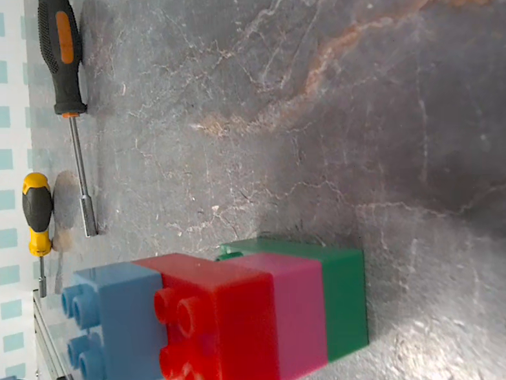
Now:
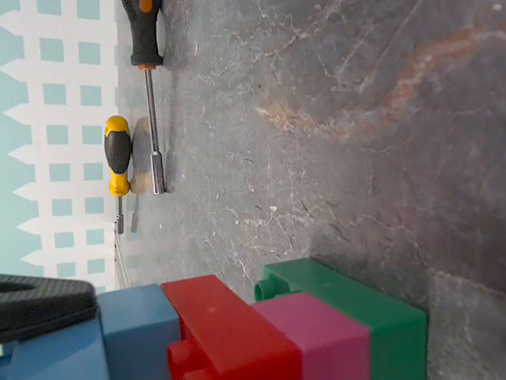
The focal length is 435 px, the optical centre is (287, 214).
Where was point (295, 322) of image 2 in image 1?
[259, 263]
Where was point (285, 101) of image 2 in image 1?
[218, 111]
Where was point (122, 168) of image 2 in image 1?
[43, 226]
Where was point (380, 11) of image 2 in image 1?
[290, 24]
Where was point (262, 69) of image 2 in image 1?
[193, 91]
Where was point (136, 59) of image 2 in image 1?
[60, 108]
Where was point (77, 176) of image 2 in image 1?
out of view
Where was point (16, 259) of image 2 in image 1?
out of view
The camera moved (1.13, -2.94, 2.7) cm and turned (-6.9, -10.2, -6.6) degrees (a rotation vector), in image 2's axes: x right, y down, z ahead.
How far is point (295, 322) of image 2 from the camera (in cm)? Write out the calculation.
Match in image 1: (259, 263)
Lens distortion: small, but non-square pixels can throw off triangulation
Depth by eye ~ 11.5 cm
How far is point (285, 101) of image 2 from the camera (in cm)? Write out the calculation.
Match in image 1: (218, 111)
Lens distortion: small, but non-square pixels can throw off triangulation
Depth by eye ~ 17.8 cm
